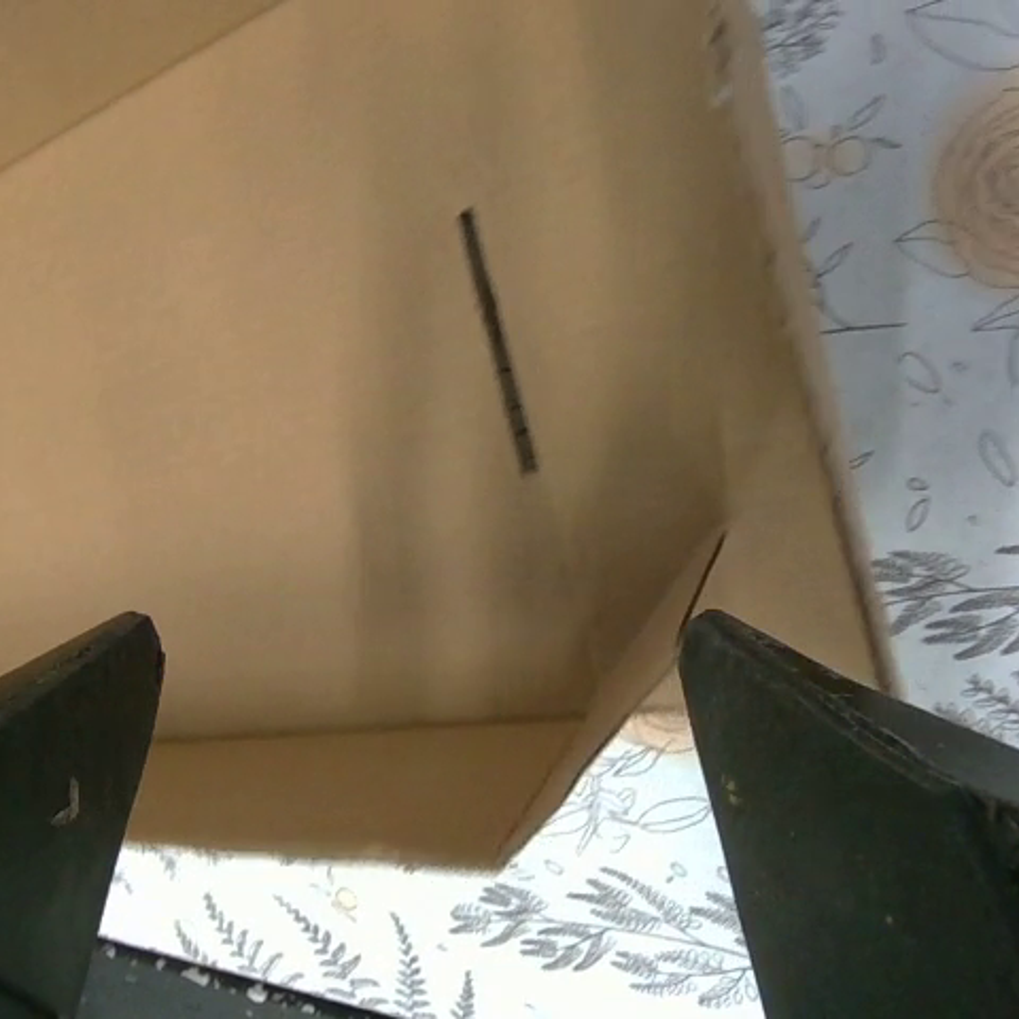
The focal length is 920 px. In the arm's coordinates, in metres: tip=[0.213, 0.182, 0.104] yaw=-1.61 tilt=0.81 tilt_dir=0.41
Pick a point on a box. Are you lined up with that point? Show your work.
Box: pixel (226, 317)
Spot straight below the gripper: (565, 542)
Gap right in the image ≈ -0.092 m
Gap up in the image ≈ 0.055 m
Image right, in the arm's axes = (cos(yaw), sin(yaw)) = (cos(-1.61), sin(-1.61)) = (-0.039, -0.999)
Image up, in the arm's axes = (-sin(yaw), cos(yaw)) = (0.999, -0.039)
Move = gap right * image right + gap up * image up = -0.092 * (-0.039, -0.999) + 0.055 * (0.999, -0.039) = (0.059, 0.090) m
New position = tip + move = (0.213, 0.182) + (0.059, 0.090) = (0.272, 0.272) m
Distance to move = sqrt(0.059^2 + 0.090^2) = 0.108 m
Lined up (within 0.02 m)? 0.108 >= 0.02, so no
